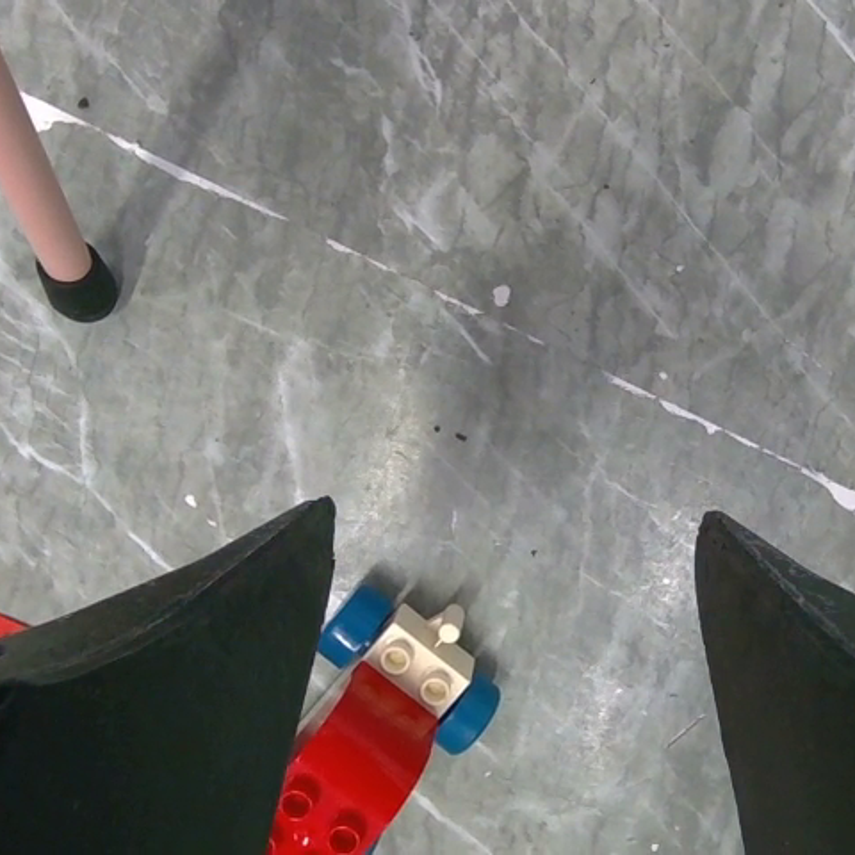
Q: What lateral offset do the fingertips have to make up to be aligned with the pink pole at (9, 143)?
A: Left: 118 millimetres.
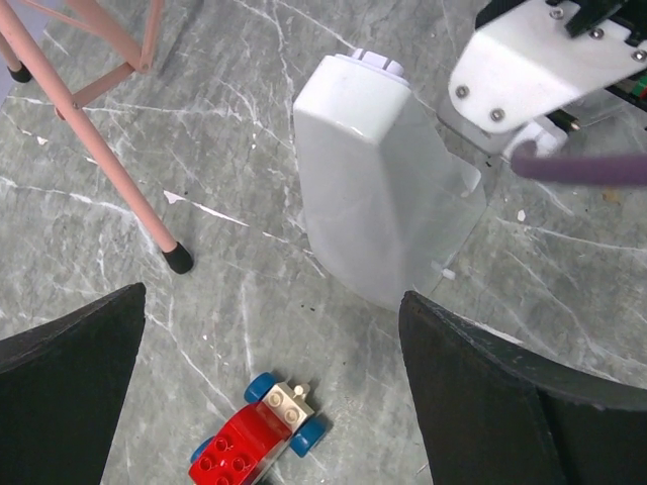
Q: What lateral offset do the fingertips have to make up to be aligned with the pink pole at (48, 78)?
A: Left: 150 millimetres.
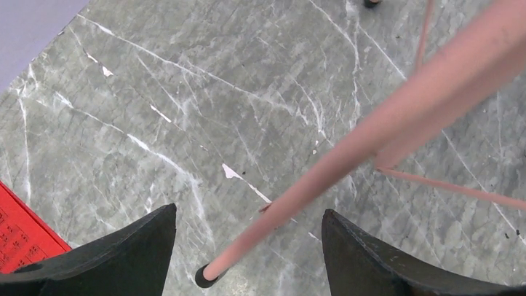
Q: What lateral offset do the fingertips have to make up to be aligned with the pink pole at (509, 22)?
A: Right: 79 millimetres.
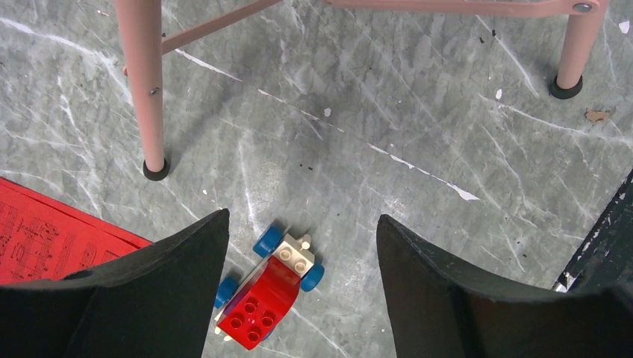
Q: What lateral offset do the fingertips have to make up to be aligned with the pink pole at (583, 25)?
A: Right: 195 millimetres.
